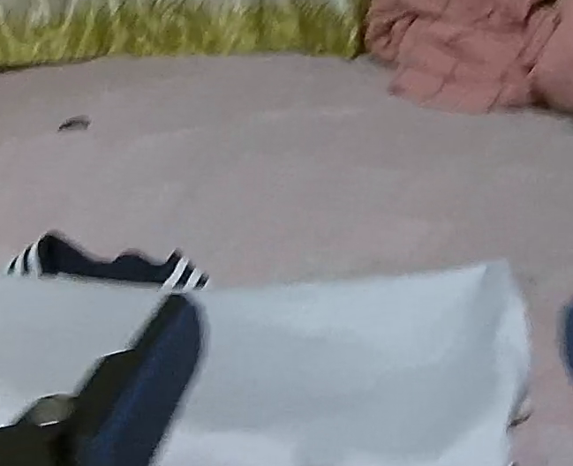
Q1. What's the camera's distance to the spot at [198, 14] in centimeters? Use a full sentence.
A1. The camera is separated from the spot at [198, 14] by 132.1 centimeters.

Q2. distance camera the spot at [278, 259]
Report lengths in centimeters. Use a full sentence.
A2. The spot at [278, 259] appears at a camera distance of 50.5 centimeters.

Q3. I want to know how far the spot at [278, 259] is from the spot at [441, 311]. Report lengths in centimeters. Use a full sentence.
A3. The segment joining the spot at [278, 259] and the spot at [441, 311] has a length of 19.0 centimeters.

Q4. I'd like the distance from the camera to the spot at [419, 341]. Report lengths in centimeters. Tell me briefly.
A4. The spot at [419, 341] is at a depth of 34.4 centimeters.

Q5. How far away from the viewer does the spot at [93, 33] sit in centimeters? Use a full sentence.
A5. From where the picture was taken, the spot at [93, 33] is about 134.2 centimeters away.

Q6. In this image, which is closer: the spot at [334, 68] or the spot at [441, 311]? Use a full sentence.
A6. The nearer to the camera, of the spot at [334, 68] and the spot at [441, 311], is the spot at [441, 311].

